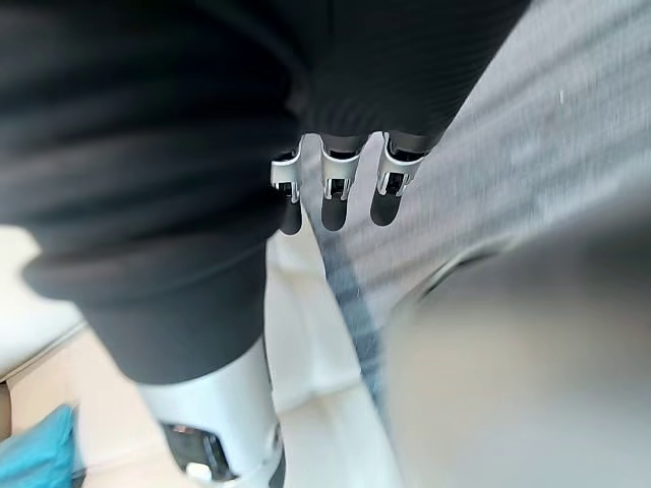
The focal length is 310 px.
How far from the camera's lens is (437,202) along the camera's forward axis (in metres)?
0.60

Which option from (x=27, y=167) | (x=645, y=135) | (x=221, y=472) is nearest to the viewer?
(x=27, y=167)

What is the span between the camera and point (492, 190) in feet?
1.80

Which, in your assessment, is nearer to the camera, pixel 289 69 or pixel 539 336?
pixel 289 69

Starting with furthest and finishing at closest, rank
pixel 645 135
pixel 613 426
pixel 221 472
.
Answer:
pixel 645 135
pixel 613 426
pixel 221 472

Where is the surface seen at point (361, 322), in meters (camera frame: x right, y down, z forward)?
(0.093, 0.141, 0.645)

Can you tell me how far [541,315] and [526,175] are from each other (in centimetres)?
47.0

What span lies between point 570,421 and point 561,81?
0.60m

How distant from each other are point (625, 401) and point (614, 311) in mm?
39

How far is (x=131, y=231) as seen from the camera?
0.05 metres

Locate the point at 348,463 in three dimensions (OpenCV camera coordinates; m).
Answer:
(0.042, 0.282, 0.417)

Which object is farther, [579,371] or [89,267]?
[579,371]

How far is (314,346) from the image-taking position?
1.570ft

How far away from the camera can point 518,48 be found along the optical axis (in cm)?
56.1

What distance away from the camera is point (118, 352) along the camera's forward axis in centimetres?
6.0

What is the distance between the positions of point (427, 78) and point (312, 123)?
2.7cm

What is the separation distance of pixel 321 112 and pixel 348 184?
0.307 feet

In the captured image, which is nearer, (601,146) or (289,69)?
(289,69)

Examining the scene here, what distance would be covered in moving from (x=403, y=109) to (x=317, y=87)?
1.02 inches

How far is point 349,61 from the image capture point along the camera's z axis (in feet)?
0.19

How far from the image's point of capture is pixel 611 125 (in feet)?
1.53

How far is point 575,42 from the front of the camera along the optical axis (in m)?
0.51

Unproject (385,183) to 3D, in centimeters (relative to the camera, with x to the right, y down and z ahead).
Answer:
(3.4, -3.6, 15.4)
